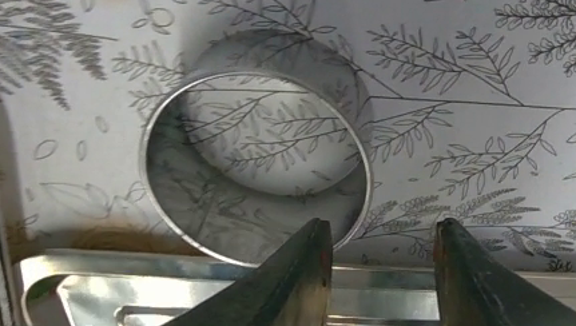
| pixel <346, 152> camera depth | 0.205 m. |
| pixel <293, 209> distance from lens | 0.219 m. |
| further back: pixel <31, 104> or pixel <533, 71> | Pixel <31, 104>. |
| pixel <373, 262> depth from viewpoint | 0.232 m. |
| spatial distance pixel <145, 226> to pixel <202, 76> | 0.087 m. |
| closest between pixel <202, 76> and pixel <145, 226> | Pixel <202, 76>. |
